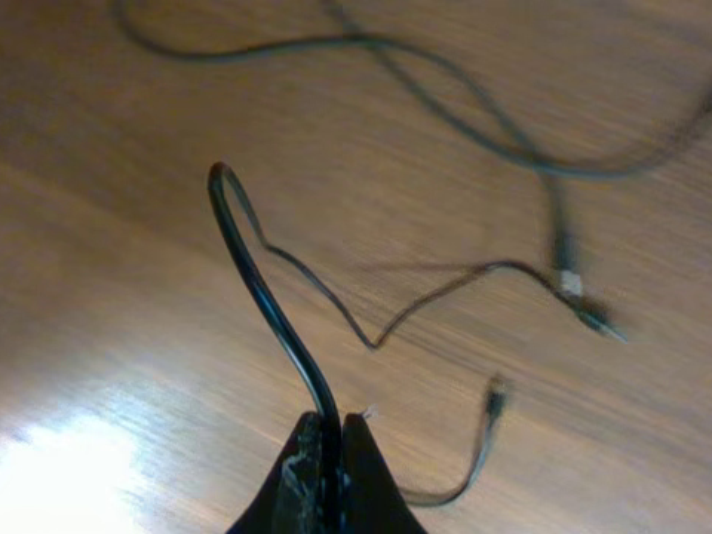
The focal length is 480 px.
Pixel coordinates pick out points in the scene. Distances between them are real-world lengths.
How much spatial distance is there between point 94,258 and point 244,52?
0.196 meters

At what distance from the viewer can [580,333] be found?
0.323 m

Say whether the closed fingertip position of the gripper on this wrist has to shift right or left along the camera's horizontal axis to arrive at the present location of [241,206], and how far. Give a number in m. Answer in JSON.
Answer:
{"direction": "left", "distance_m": 0.082}

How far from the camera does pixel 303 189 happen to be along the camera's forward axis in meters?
0.349

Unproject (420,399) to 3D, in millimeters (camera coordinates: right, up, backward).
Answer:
(44, -92, -336)

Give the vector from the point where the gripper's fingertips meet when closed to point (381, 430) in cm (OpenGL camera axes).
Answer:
(2.1, -8.1, -24.4)

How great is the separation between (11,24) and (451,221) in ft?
1.275

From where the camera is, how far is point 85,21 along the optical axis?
0.374 metres

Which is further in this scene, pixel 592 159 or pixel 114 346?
pixel 114 346

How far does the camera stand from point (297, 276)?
13.72 inches

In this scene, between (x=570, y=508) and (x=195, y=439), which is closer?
(x=570, y=508)

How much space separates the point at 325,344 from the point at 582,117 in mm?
234

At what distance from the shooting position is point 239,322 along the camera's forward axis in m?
0.354

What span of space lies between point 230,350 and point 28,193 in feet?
0.691

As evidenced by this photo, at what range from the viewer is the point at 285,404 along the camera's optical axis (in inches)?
13.71

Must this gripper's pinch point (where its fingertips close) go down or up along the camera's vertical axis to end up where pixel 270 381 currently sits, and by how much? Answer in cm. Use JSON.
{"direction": "down", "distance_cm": 5.0}

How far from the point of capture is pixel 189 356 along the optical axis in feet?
1.176

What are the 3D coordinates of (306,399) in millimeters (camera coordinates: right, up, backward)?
(-36, -96, -347)

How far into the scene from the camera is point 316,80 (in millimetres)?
349

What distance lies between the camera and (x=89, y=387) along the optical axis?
14.52 inches

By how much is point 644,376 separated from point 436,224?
16.8 centimetres

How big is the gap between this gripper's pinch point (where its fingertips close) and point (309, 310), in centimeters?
25.4

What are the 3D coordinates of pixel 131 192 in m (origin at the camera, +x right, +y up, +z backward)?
(-0.174, 0.058, -0.367)

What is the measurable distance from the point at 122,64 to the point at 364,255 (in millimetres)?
242
